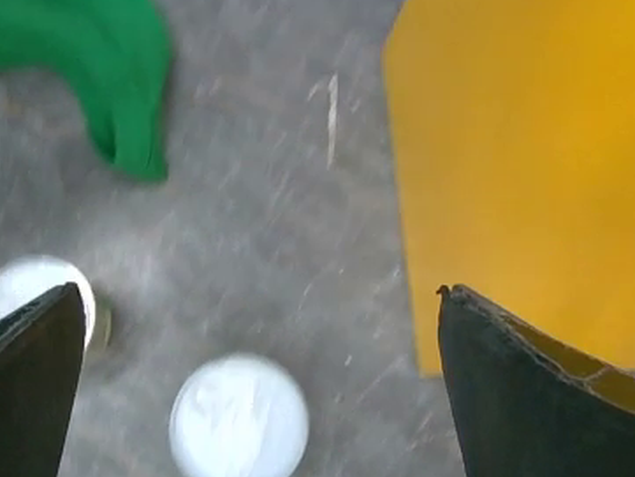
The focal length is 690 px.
Depth of pixel 247,190 from the viewer (centimeters)?
The camera is 48.7 cm from pixel 247,190.
how far away is pixel 310,34 from pixel 621,129
Give it in centimeters.
About 33.2 cm, straight-line.
When you look at this photo, can you tell me which of the two, pixel 621,129 or pixel 139,333, is positioned farther away from the camera that took it?
Pixel 139,333, I'd say.
Camera-to-pixel 180,37 range (centimeters)?
50.5 cm, roughly.
How far from the camera would you say pixel 136,234 is (centimeters)?
I'd say 47.0 cm.
